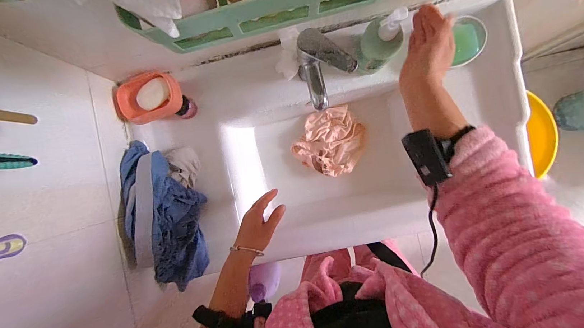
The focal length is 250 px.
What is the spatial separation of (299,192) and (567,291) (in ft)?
1.642

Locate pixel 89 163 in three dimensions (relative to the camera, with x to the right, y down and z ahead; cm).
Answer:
(-37.1, -0.1, 45.2)

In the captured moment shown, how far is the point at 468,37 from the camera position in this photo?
0.513 meters

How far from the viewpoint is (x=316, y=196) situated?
0.646 m

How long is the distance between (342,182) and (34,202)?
58.5 centimetres

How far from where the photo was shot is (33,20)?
0.384 meters

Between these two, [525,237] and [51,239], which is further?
[51,239]

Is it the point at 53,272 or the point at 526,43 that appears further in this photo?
the point at 526,43

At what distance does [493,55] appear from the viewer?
503 mm

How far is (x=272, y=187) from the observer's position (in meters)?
0.657

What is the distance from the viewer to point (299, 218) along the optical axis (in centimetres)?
63.0

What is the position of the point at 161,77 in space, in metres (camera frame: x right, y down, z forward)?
(-0.268, -0.179, 0.508)

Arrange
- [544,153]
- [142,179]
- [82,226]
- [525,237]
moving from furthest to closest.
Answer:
[544,153], [142,179], [82,226], [525,237]

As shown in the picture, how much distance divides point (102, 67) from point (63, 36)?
0.077 m

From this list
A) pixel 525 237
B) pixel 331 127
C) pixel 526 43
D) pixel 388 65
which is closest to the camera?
pixel 525 237

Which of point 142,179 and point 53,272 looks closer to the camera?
point 53,272

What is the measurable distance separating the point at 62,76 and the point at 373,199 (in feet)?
2.234

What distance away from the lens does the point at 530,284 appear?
21.3 cm

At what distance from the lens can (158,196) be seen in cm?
49.5

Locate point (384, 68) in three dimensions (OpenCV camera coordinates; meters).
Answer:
(0.201, -0.207, 0.537)

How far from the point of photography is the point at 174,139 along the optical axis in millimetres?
569

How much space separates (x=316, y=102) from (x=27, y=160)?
1.331 feet

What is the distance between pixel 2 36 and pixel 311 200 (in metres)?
0.615
